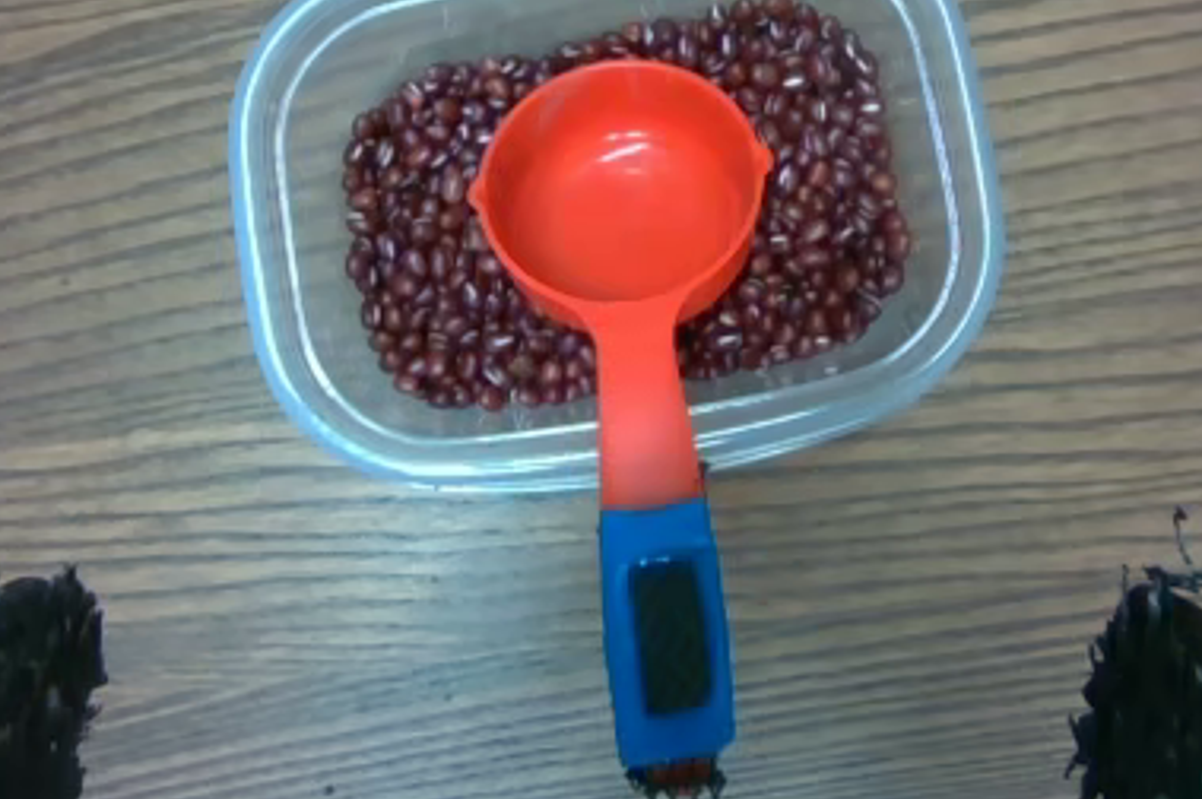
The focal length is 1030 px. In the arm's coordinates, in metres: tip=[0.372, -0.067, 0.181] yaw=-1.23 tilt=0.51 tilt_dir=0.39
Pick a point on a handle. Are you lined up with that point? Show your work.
Handle: at (648, 423)
Spot straight below the gripper: (625, 484)
Gap right in the picture ≈ 0.004 m
Gap up in the picture ≈ 0.011 m
Picture right, in the arm's axes = (cos(yaw), sin(yaw)) = (cos(-1.23), sin(-1.23)) = (0.334, -0.942)
Picture up, in the arm's axes = (-sin(yaw), cos(yaw)) = (0.942, 0.334)
Move = gap right * picture right + gap up * picture up = 0.004 * (0.334, -0.942) + 0.011 * (0.942, 0.334) = (0.012, 0.000) m
New position = tip + move = (0.372, -0.067) + (0.012, 0.000) = (0.384, -0.067) m
Length of the move = sqrt(0.012^2 + 0.000^2) = 0.012 m
Lined up (within 0.02 m)? 0.012 < 0.02, so yes
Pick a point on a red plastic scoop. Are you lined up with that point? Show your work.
Red plastic scoop: at (626, 166)
Spot straight below the gripper: (625, 484)
Gap right in the picture ≈ 0.000 m
Gap up in the picture ≈ 0.071 m
Picture right, in the arm's axes = (cos(yaw), sin(yaw)) = (cos(-1.23), sin(-1.23)) = (0.334, -0.942)
Picture up, in the arm's axes = (-sin(yaw), cos(yaw)) = (0.942, 0.334)
Move = gap right * picture right + gap up * picture up = 0.000 * (0.334, -0.942) + 0.071 * (0.942, 0.334) = (0.067, 0.024) m
New position = tip + move = (0.372, -0.067) + (0.067, 0.024) = (0.439, -0.043) m
Length of the move = sqrt(0.067^2 + 0.024^2) = 0.071 m
Lined up (within 0.02 m)? 0.071 >= 0.02, so no
